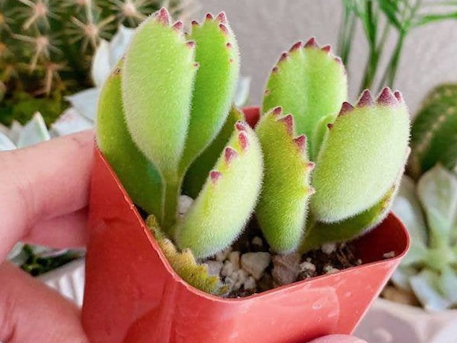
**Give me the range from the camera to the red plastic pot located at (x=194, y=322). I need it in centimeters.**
19.6

